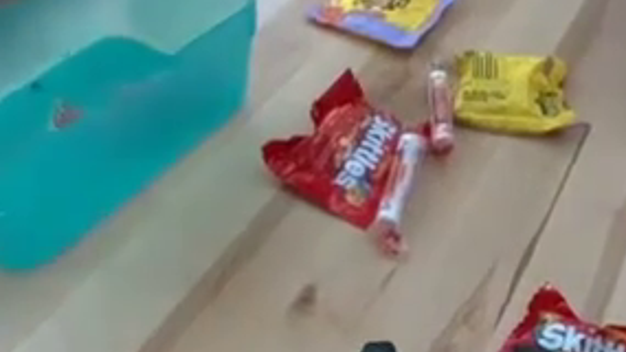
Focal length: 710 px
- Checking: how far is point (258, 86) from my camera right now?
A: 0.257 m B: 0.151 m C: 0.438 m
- C
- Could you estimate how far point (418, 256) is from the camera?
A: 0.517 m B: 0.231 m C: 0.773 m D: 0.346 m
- D
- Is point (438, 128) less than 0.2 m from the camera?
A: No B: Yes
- A
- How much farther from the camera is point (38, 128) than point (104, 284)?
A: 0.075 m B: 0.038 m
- A
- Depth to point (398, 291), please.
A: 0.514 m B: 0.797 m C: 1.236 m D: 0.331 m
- D
